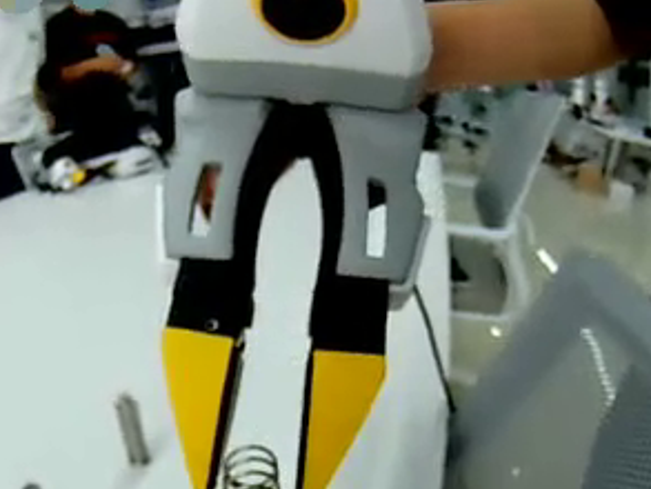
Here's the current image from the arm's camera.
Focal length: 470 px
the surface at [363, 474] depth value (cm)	29.5
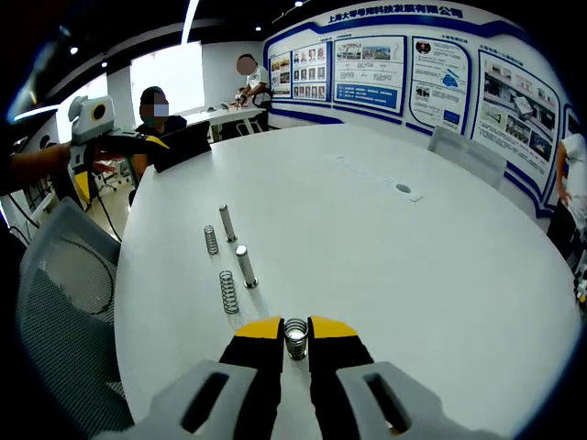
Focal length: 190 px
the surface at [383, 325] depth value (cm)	17.1
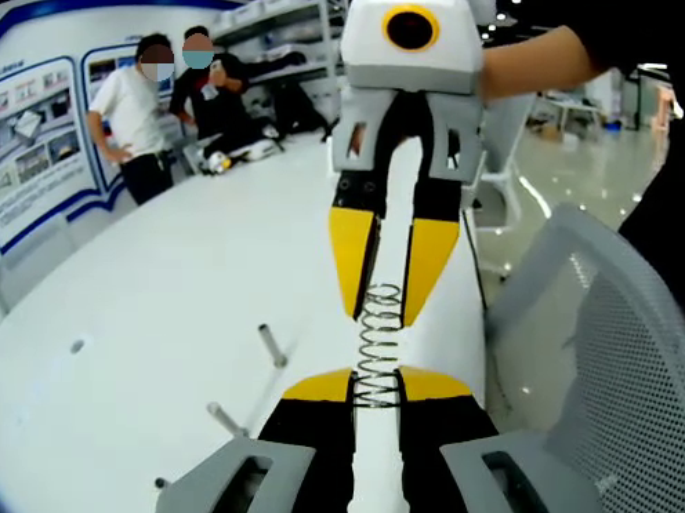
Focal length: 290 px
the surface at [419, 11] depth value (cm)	9.4
